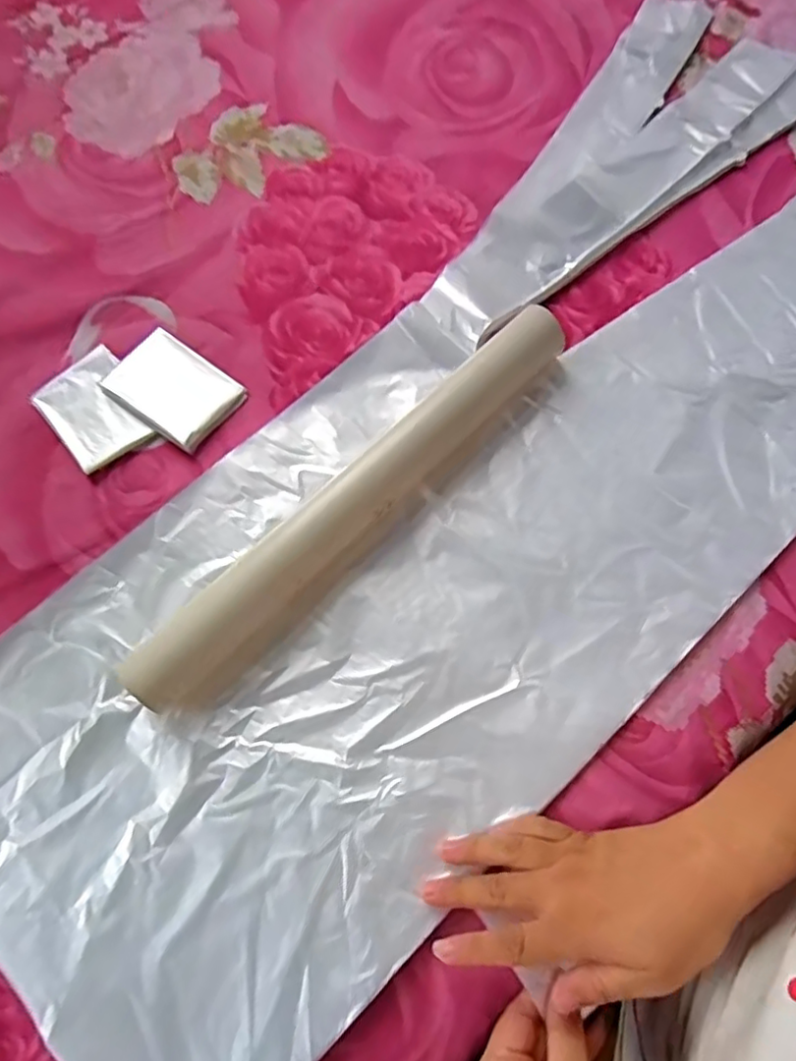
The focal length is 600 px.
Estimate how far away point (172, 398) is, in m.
0.428
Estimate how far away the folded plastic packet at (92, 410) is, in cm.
43.3
